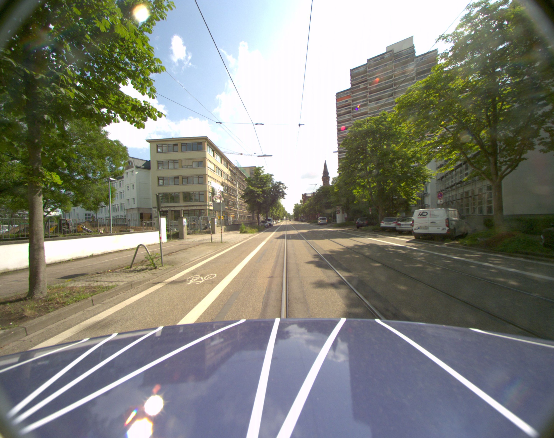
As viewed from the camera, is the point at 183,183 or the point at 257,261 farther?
the point at 183,183

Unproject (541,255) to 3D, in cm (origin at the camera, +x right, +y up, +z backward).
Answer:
(954, -123, -705)

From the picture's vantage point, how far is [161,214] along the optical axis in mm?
45740

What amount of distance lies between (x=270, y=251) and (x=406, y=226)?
40.5ft

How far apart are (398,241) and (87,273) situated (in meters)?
15.8

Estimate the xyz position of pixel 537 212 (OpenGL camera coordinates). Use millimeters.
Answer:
(20244, 663, -15194)

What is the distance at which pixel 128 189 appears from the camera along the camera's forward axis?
55880 mm

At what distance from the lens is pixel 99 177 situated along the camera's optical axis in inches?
562

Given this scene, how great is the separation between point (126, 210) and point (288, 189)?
5536cm

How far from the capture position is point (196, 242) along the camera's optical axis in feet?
50.7

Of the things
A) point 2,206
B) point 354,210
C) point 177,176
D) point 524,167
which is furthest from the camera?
point 177,176

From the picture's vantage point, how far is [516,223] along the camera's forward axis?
13.2 m

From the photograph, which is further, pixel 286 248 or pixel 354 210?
pixel 354 210

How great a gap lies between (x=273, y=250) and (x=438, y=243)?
9497mm

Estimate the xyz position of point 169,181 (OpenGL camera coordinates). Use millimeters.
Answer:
(-25365, 9333, -45595)

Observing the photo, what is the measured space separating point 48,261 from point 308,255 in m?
10.2

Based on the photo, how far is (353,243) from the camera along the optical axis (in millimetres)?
12236

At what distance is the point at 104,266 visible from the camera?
7.71 metres

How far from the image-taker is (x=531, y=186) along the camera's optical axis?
603 inches

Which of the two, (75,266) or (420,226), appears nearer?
(75,266)

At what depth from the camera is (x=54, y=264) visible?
295 inches

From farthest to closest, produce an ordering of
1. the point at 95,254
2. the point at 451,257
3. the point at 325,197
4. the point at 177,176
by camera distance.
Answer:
the point at 325,197 → the point at 177,176 → the point at 95,254 → the point at 451,257

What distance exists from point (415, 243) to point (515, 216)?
11769mm
